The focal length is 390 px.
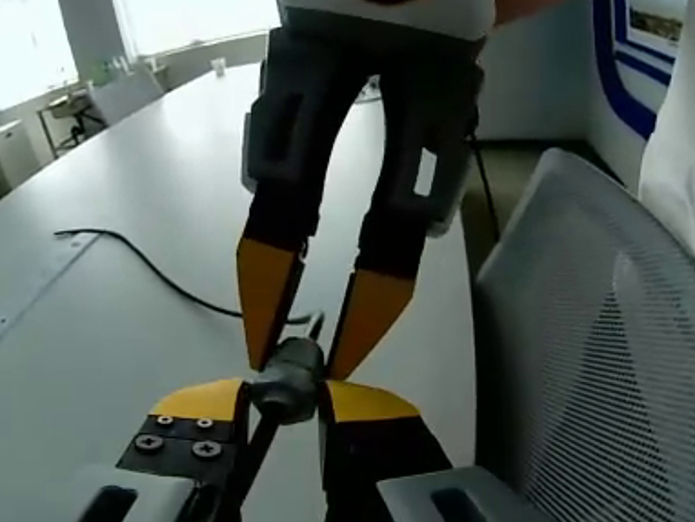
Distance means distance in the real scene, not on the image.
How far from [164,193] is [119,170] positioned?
0.896 feet

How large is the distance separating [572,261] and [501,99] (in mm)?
2364

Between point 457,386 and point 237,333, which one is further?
point 237,333

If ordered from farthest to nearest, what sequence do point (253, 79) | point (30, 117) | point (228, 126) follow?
point (30, 117) → point (253, 79) → point (228, 126)

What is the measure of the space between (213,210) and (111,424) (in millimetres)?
386

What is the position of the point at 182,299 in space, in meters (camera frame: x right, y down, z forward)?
(-0.190, 0.049, 0.421)

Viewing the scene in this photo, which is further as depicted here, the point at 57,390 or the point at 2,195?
the point at 2,195

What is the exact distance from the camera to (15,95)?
8.798 ft

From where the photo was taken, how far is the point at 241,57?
2286mm

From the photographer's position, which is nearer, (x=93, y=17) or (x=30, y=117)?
(x=93, y=17)

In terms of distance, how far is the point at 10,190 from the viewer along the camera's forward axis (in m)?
2.324

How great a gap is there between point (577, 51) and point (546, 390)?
2526mm

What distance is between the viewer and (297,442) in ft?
0.915

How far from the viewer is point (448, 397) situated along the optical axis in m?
0.300

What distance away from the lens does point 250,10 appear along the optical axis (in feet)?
6.918

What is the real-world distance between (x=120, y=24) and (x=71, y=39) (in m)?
0.611

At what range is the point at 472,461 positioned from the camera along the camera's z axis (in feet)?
0.823

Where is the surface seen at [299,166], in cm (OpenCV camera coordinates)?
(-1.7, -3.3, 13.2)

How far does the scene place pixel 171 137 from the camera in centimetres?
95.1

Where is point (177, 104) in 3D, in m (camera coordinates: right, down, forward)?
(-0.662, -0.613, 1.318)

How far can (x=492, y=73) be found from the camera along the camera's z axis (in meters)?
2.126

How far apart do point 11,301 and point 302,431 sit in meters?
0.495

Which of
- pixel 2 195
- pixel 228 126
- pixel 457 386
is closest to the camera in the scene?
pixel 457 386
